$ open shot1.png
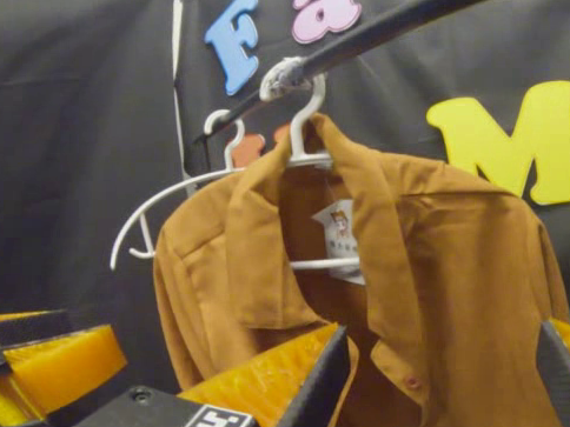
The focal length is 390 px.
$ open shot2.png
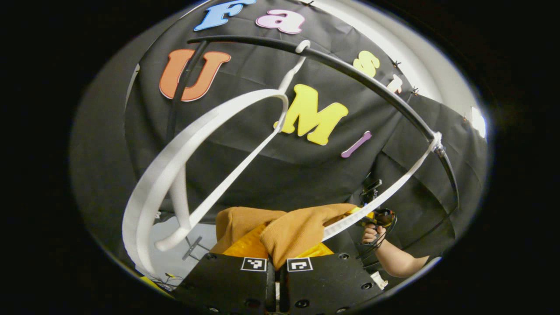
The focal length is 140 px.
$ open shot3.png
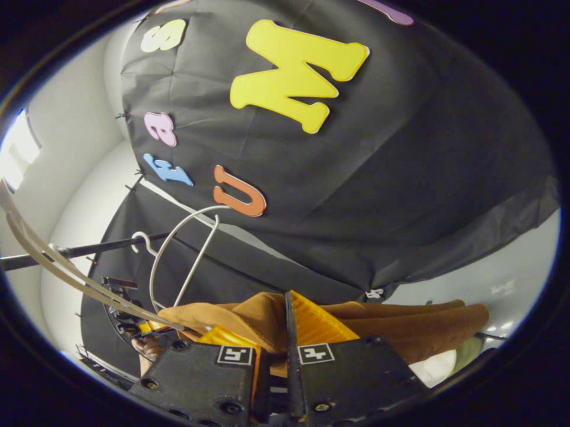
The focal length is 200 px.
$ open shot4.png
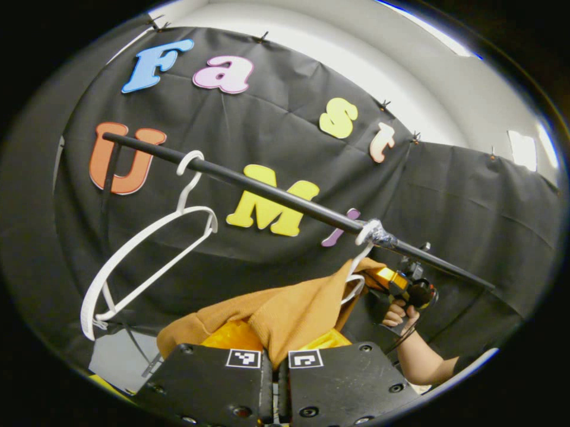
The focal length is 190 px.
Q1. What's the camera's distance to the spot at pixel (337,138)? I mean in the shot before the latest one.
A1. 45.6 cm

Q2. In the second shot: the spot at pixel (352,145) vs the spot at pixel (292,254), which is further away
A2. The spot at pixel (352,145)

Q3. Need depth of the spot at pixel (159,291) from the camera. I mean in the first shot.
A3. 38.6 cm

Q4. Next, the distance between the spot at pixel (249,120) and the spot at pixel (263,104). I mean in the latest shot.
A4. 9.1 cm

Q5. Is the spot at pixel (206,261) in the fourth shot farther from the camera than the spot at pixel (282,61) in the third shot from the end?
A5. Yes

